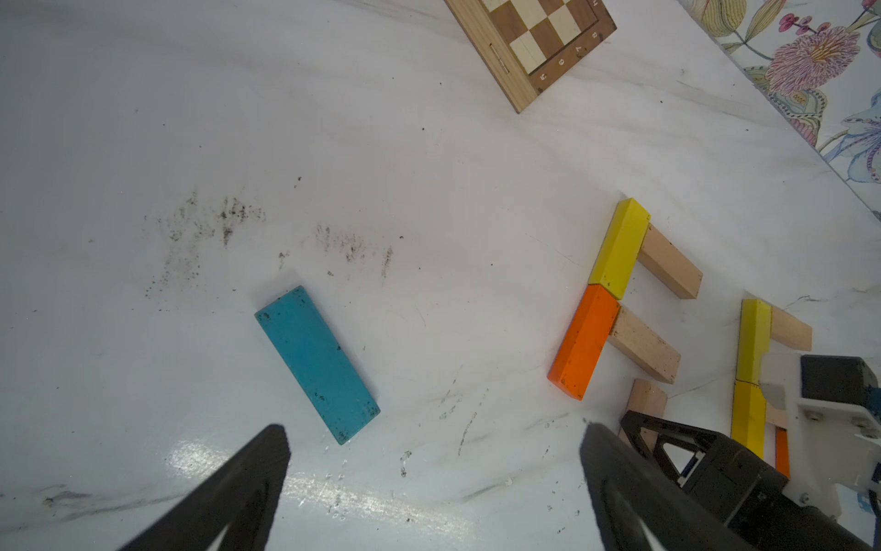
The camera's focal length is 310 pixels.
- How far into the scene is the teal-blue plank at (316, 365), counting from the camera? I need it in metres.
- About 0.184 m.
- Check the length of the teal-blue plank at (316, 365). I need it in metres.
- About 0.089 m.
